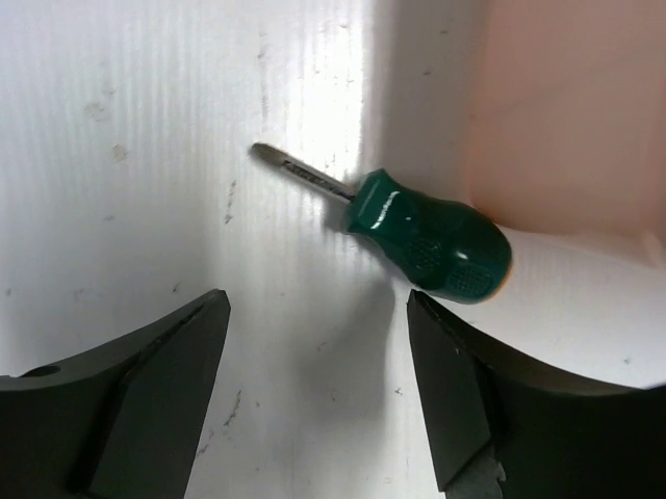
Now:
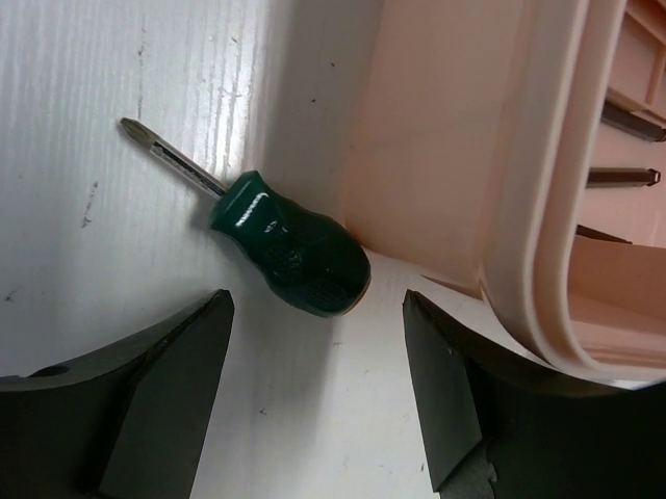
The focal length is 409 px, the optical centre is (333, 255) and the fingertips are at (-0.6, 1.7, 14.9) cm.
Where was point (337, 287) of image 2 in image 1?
[479, 272]
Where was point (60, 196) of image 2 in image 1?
[205, 195]
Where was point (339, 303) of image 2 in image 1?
[483, 288]
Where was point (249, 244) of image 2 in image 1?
[389, 242]
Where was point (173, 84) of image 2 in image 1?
[291, 80]
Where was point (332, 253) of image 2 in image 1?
[470, 238]
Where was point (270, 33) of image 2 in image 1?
[377, 12]
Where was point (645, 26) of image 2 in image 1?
out of view
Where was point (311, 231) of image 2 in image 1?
[445, 219]
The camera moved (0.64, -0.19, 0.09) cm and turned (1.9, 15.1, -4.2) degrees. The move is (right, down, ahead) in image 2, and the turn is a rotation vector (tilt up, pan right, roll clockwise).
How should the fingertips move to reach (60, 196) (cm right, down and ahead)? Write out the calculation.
Same point in image 1: (205, 195)
Lens distortion: small, but the parallax is too slight for a reliable depth
Depth by eye ≈ 12.7 cm
Right of the camera = (x − centre x) × depth ÷ focal length = (60 − 333) × 12.7 ÷ 409 = -8.5 cm
Down from the camera = (y − centre y) × depth ÷ focal length = (196 − 255) × 12.7 ÷ 409 = -1.8 cm
From the fingertips = (right, down, depth) − fingertips = (-8.5, -1.8, 12.7) − (-0.6, 1.7, 14.9) = (-7.9, -3.5, -2.2) cm
Is that point where the fingertips would close? no
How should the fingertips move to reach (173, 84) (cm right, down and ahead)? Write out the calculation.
Same point in image 1: (291, 80)
Lens distortion: small, but the parallax is too slight for a reliable depth
Depth by eye ≈ 13.7 cm
Right of the camera = (x − centre x) × depth ÷ focal length = (173 − 333) × 13.7 ÷ 409 = -5.4 cm
Down from the camera = (y − centre y) × depth ÷ focal length = (84 − 255) × 13.7 ÷ 409 = -5.7 cm
From the fingertips = (right, down, depth) − fingertips = (-5.4, -5.7, 13.7) − (-0.6, 1.7, 14.9) = (-4.8, -7.4, -1.2) cm
Is that point where the fingertips would close? no
